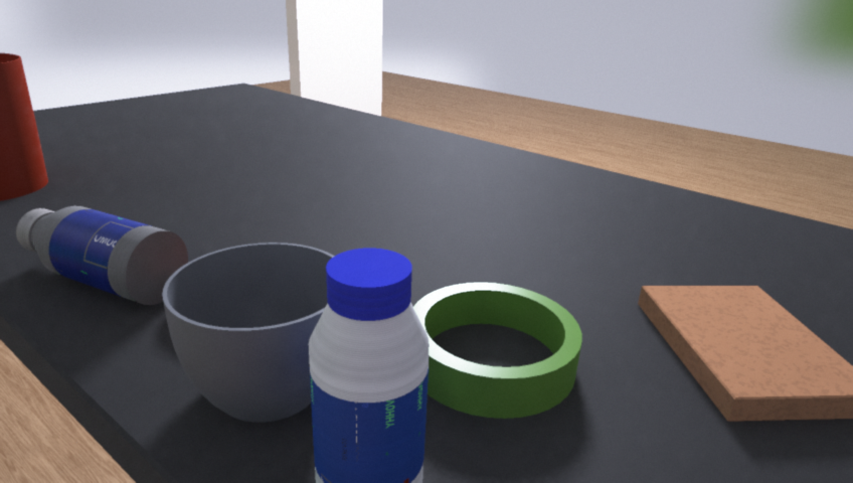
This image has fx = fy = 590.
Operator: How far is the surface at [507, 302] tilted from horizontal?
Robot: 90°
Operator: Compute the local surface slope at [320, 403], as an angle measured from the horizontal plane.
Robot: 90°
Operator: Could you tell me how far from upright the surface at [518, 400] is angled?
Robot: 0°
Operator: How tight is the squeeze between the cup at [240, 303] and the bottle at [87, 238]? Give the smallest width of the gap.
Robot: 0.072 m
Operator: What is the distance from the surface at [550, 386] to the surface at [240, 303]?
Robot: 0.167 m
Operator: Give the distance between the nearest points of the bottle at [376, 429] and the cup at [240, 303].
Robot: 0.017 m
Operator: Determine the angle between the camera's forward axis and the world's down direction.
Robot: 65°
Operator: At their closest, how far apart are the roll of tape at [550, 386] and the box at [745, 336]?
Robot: 0.063 m
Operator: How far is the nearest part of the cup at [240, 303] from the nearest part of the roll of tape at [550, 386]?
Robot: 0.034 m
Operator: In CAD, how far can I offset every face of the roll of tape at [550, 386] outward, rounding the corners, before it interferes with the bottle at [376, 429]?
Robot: 0.037 m
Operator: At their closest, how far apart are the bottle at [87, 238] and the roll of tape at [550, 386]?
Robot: 0.158 m
